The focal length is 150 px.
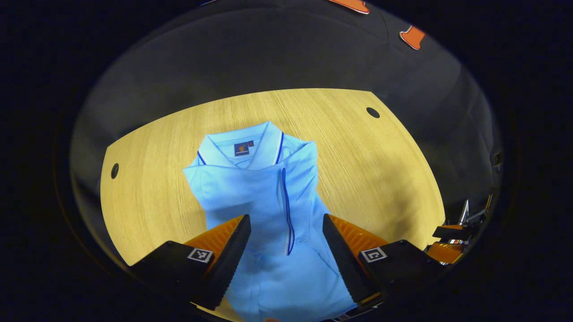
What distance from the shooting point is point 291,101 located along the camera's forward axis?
13.77 inches

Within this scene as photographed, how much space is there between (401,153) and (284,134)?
331 mm

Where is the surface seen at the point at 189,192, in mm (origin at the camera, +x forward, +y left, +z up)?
(217, 180, -61)

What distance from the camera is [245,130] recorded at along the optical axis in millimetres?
281

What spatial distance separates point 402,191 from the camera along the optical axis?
0.842 ft

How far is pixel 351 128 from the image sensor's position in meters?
0.323

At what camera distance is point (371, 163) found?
0.281 m

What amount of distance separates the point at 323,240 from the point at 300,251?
0.137 feet

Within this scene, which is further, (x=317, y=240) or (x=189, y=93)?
(x=189, y=93)

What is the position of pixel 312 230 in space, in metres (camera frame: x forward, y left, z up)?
(0.201, -0.040, -0.119)

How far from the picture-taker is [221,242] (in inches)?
3.46

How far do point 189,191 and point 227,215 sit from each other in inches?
3.68

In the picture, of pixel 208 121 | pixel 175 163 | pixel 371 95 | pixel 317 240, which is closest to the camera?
pixel 317 240

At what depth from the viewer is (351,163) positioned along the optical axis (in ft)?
0.902

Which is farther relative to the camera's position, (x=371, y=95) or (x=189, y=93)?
(x=371, y=95)

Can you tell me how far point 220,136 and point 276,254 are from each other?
26.8 cm

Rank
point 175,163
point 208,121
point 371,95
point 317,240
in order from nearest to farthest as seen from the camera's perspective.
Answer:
point 317,240
point 175,163
point 208,121
point 371,95

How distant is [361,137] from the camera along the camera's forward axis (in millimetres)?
311

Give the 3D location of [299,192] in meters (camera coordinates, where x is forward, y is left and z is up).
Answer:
(0.227, -0.020, -0.053)

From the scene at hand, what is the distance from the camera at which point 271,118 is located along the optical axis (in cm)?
31.5

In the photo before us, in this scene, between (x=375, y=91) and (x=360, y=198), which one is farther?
(x=375, y=91)

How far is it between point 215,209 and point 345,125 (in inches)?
13.75

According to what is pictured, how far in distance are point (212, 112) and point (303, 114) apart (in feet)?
0.766
